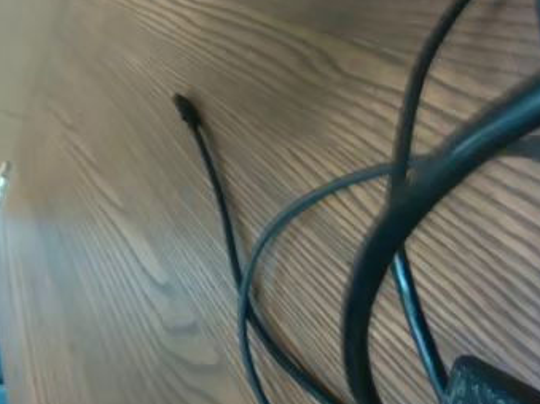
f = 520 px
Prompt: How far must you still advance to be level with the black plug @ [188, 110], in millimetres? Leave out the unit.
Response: 247

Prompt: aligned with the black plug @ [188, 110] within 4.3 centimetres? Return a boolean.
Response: true

